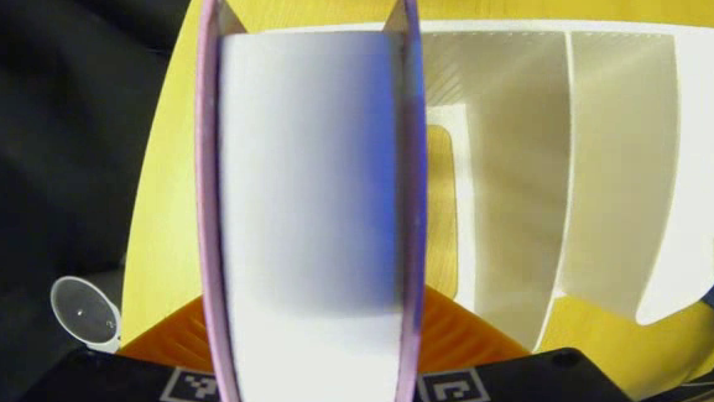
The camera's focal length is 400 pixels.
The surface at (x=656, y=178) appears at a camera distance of 0.22 metres.
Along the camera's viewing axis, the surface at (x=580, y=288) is 0.33 metres out.
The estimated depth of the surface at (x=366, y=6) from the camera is 0.33 metres.
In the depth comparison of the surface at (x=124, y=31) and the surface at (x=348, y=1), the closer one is the surface at (x=348, y=1).
